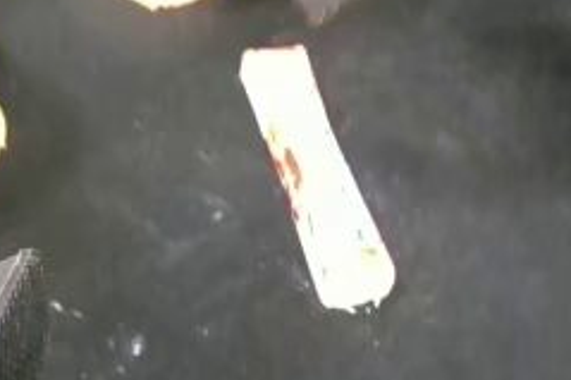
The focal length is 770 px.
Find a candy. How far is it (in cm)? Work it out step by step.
Position in the image: (316, 175)
Edges: (283, 187), (346, 165)
Span in the image = sqrt((346 - 283)^2 + (187 - 165)^2) = 67 px
True span ≈ 2.9 cm
Depth = focal length * true span / span in the image = 770 * 2.9 / 67 = 33.3 cm
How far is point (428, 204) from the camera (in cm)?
35.1
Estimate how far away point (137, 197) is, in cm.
33.4
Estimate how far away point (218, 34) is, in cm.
38.4
